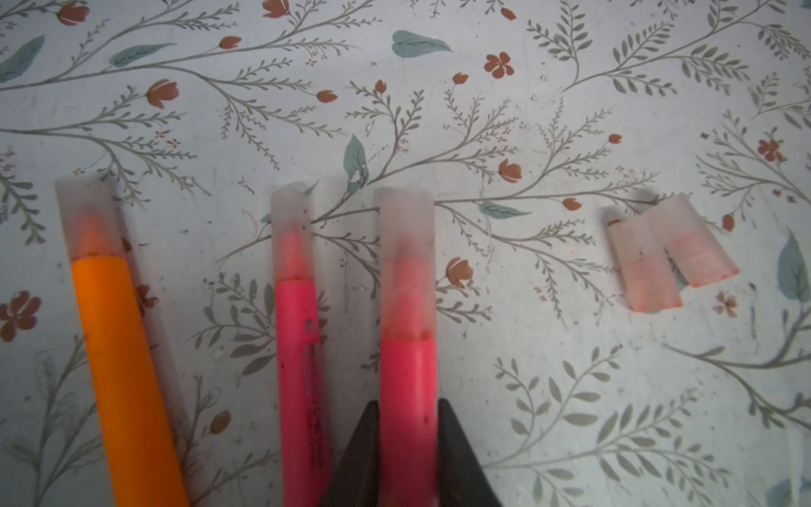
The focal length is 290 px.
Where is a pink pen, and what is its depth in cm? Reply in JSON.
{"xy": [302, 396], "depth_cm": 9.4}
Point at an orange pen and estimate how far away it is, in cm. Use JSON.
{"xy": [142, 458], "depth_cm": 8.9}
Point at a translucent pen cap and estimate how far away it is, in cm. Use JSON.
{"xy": [94, 210], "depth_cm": 11.3}
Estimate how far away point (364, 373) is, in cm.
10.8
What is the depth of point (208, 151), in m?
0.132
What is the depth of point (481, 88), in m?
0.148
